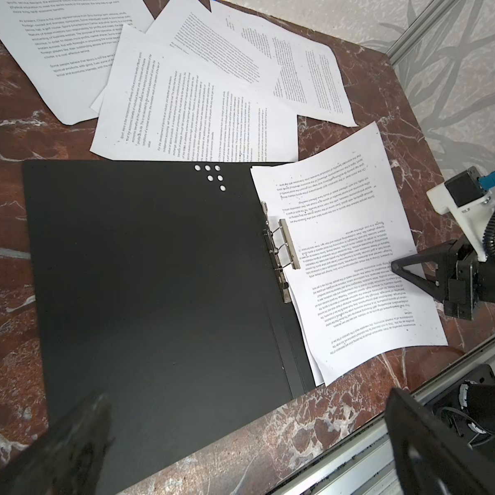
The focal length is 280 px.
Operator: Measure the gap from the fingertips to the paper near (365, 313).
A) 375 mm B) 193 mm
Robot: A) 375 mm
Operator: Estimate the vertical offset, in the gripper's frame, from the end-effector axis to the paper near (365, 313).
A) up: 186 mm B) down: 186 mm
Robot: B) down: 186 mm
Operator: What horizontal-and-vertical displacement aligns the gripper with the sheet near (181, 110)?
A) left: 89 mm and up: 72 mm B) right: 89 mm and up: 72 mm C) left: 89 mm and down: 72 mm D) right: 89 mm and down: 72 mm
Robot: A) left: 89 mm and up: 72 mm
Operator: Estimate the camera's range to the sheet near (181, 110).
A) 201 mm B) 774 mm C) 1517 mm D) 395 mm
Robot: D) 395 mm
